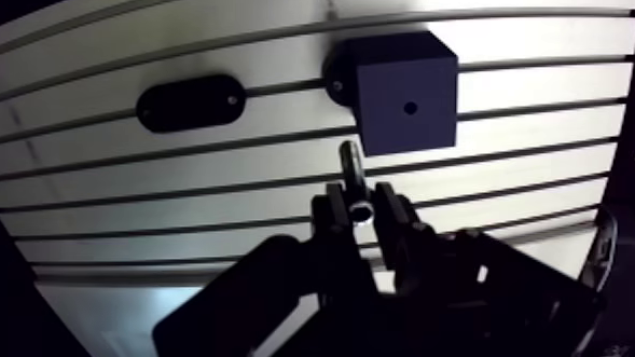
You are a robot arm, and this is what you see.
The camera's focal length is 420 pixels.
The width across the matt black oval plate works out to 4.2 centimeters.
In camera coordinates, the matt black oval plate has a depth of 35.3 centimeters.
